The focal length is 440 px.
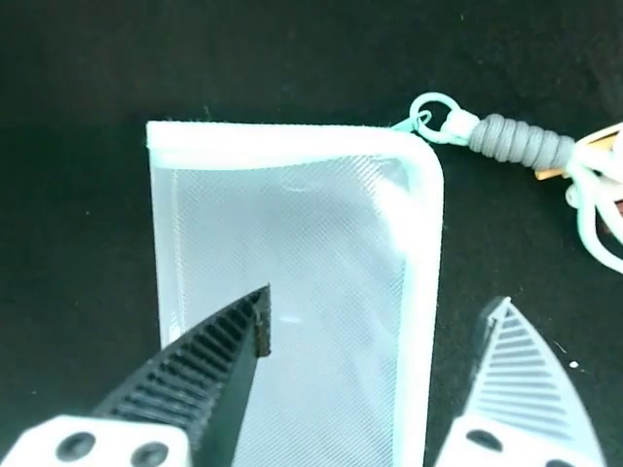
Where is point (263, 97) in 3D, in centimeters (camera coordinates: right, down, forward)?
(-2.3, -6.3, 20.6)

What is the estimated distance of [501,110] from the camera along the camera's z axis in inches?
7.58

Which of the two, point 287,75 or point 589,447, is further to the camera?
point 287,75

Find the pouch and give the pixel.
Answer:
(292, 253)

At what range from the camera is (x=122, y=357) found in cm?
24.4

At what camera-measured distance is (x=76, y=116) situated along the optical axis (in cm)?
22.1

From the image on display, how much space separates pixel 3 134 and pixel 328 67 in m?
0.172

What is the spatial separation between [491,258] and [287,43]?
0.137 m

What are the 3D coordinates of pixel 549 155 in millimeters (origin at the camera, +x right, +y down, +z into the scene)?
(96, -31, 177)

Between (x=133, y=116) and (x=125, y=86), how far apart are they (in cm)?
1.5

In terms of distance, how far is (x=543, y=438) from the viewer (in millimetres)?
77

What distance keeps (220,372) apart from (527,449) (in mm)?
63

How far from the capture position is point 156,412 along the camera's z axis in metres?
0.086

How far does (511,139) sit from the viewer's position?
0.585ft

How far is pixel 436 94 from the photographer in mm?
193

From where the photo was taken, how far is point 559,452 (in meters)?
0.072

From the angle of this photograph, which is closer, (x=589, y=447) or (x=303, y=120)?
(x=589, y=447)
